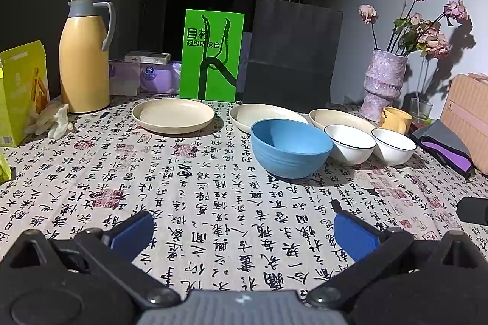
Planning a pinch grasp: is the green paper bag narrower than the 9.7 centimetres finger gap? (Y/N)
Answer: N
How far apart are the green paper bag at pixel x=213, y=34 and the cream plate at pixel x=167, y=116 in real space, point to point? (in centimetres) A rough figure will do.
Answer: about 30 centimetres
